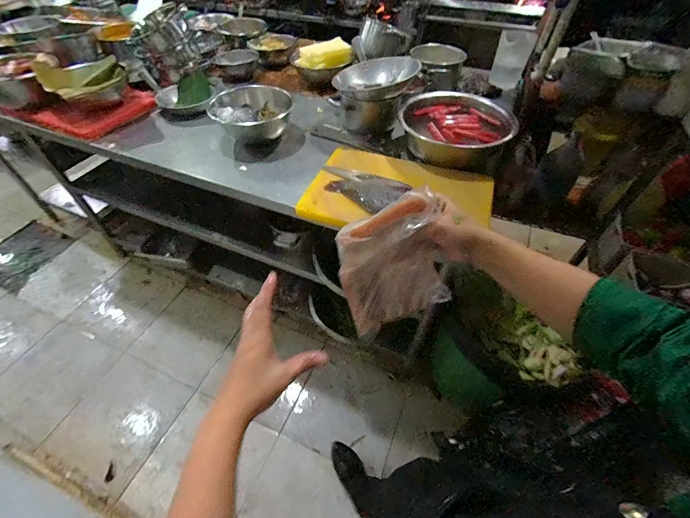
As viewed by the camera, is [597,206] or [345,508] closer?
[345,508]

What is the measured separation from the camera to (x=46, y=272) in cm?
180.9

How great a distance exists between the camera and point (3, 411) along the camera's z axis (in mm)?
1269

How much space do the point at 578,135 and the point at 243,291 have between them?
1.567 meters

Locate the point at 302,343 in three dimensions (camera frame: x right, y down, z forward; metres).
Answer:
(-0.199, 0.395, 1.509)

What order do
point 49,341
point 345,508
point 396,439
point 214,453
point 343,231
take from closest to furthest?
1. point 214,453
2. point 343,231
3. point 345,508
4. point 396,439
5. point 49,341

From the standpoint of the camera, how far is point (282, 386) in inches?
13.48

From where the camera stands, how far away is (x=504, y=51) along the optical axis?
1308 millimetres

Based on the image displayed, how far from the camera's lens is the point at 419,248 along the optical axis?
1.444ft

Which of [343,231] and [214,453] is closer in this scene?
[214,453]

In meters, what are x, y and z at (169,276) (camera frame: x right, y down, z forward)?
(-1.017, 0.100, 1.861)

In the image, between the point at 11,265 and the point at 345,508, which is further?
the point at 11,265

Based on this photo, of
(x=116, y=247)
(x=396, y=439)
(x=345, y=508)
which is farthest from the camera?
(x=116, y=247)

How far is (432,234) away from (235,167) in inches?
28.57

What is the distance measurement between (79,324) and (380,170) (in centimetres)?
170.3

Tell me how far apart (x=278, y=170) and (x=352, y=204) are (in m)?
0.278

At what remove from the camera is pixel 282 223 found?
1097 mm

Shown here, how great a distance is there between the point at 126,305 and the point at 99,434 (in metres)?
0.604

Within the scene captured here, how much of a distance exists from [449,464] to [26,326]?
2.223 m

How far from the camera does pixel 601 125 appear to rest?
1.084m

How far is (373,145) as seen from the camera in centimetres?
95.9

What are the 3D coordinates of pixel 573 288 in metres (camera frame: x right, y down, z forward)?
(0.269, 0.035, 0.378)

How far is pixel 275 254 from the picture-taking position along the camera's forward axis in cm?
115.6
